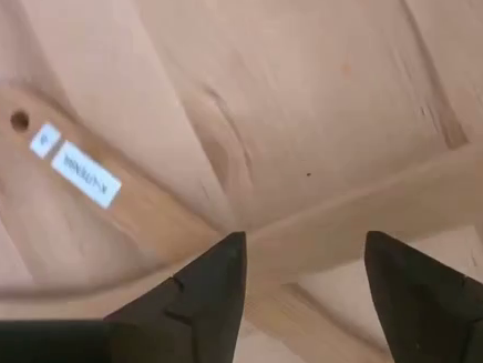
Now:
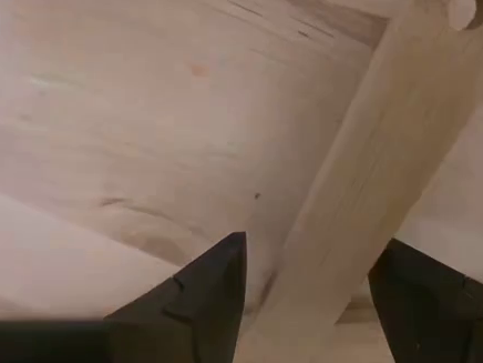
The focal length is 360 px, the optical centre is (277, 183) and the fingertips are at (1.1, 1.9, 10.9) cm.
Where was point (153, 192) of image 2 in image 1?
[244, 112]
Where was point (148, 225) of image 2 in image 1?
[218, 129]
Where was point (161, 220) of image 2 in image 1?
[231, 133]
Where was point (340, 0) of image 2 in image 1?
[457, 113]
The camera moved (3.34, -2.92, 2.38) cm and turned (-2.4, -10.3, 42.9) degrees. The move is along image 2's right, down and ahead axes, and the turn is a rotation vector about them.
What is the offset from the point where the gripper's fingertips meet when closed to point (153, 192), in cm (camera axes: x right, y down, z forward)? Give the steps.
Same point in image 1: (244, 112)
Lens distortion: small
With the camera's turn undone = (244, 112) rotated by (2.4, 10.3, -42.9) degrees = (258, 117)
Parallax in x = 258 - 153 = 105 px
Pixels from centre = 258 - 277 = -19 px
Depth = (focal length × move right - pixels from centre × move ahead) / parallax = (360 × 3.34 - (-19) × 2.38) / 105 = (1202.4 - (-45.22)) / 105 = 1247.62 / 105 = 11.9 cm
Right of the camera = (x - centre x) × depth / focal length = (153 - 277) × 11.9 / 360 = -4.1 cm
Down from the camera = (y - centre y) × depth / focal length = (192 - 183) × 11.9 / 360 = 0.3 cm
Offset = (right, down, depth) - fingertips = (-4.1, 0.3, 11.9) - (1.1, 1.9, 10.9) = (-5.2, -1.6, 1.0) cm
Between the fingers? no
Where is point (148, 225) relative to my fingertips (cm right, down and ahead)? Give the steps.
Same point in image 1: (218, 129)
Lens distortion: small
With the camera's turn undone = (218, 129) rotated by (2.4, 10.3, -42.9) degrees = (251, 147)
Parallax in x = 251 - 148 = 103 px
Pixels from centre = 251 - 277 = -26 px
Depth = (focal length × move right - pixels from centre × move ahead) / parallax = (360 × 3.34 - (-26) × 2.38) / 103 = (1202.4 - (-61.88)) / 103 = 1264.28 / 103 = 12.3 cm
Right of the camera = (x - centre x) × depth / focal length = (148 - 277) × 12.3 / 360 = -4.4 cm
Down from the camera = (y - centre y) × depth / focal length = (225 - 183) × 12.3 / 360 = 1.4 cm
Offset = (right, down, depth) - fingertips = (-4.4, 1.4, 12.3) - (1.1, 1.9, 10.9) = (-5.5, -0.5, 1.4) cm
Between the fingers? no
